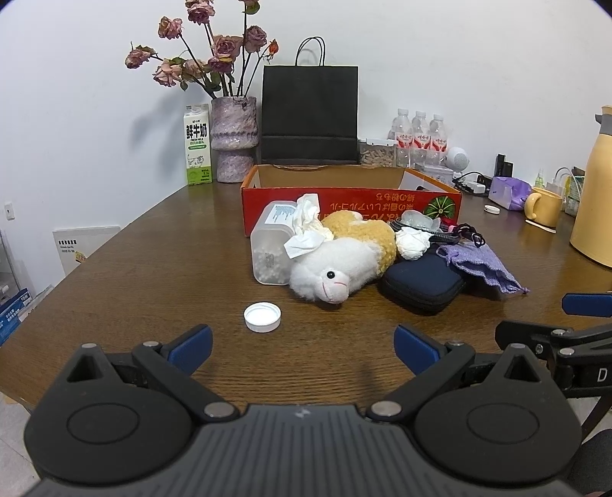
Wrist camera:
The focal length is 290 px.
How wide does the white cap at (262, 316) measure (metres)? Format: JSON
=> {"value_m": 0.029}
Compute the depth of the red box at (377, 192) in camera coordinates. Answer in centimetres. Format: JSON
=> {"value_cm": 37.5}
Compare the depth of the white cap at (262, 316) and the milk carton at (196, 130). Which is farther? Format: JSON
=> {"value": "milk carton"}
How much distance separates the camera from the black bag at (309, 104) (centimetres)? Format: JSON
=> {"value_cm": 67.8}
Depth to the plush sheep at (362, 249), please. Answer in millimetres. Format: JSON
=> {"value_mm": 261}
